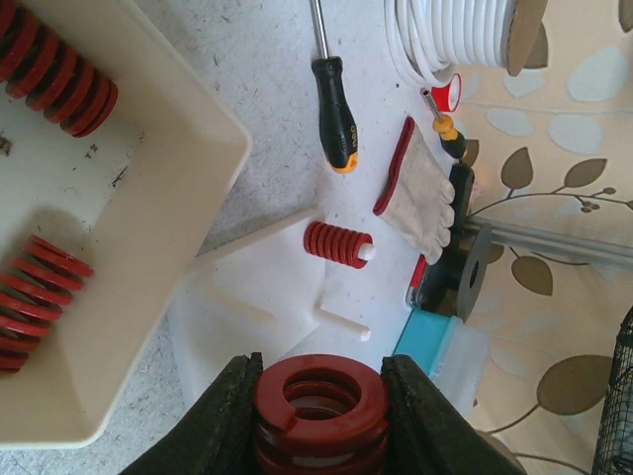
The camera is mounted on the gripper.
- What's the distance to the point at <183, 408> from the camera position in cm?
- 28.4 cm
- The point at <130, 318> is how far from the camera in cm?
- 16.5 cm
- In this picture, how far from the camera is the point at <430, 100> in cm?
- 49.9 cm
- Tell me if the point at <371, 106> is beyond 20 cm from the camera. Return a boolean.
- true
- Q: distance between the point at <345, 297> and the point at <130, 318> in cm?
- 31.3 cm
